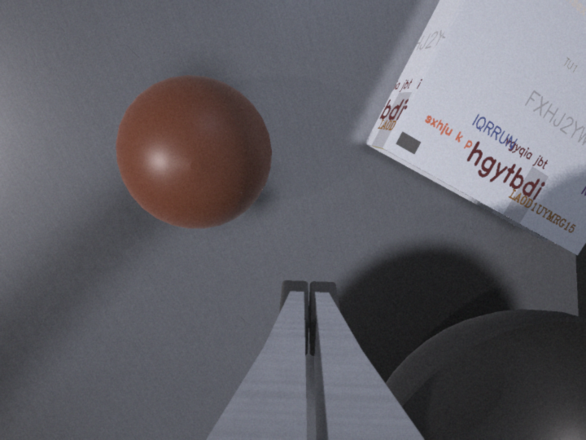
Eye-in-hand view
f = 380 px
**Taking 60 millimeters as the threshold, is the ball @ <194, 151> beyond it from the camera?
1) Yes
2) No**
1)

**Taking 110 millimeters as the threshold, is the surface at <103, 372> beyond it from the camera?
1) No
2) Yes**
2)

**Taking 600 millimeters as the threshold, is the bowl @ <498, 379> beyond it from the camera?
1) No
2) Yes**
1)

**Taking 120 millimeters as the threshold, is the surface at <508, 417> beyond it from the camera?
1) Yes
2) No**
1)

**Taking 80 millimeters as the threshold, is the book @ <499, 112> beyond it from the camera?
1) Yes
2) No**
1)

